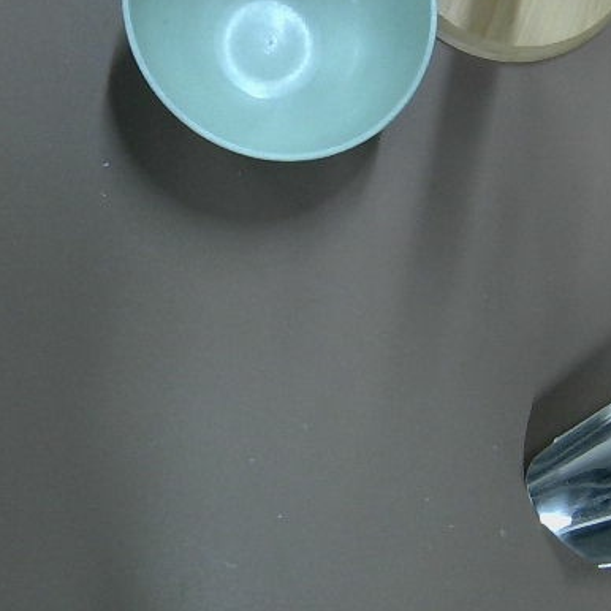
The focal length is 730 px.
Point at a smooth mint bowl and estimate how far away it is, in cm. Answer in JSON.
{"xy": [280, 8], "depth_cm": 36.1}
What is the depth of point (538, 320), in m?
0.380
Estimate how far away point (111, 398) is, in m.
0.347
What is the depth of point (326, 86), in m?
0.356
